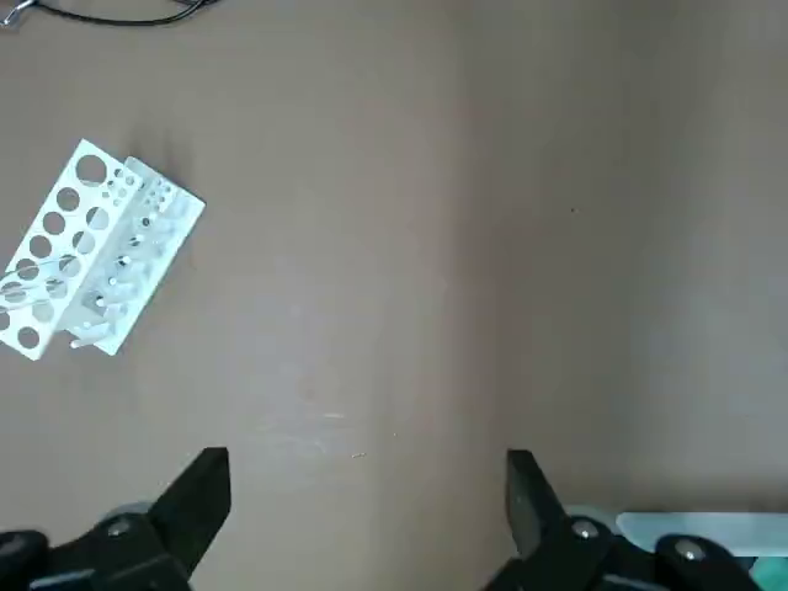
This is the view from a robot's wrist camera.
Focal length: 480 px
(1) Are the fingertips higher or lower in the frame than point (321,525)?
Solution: In the frame, the fingertips appear higher than point (321,525).
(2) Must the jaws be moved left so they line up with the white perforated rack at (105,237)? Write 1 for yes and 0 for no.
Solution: 1
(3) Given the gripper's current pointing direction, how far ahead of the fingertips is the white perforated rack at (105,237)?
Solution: Looking down the gripper's axis, the fingertips are behind the white perforated rack at (105,237) by 13 inches.
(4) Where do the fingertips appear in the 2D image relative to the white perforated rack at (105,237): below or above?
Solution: In the 2D image, the fingertips are below the white perforated rack at (105,237).
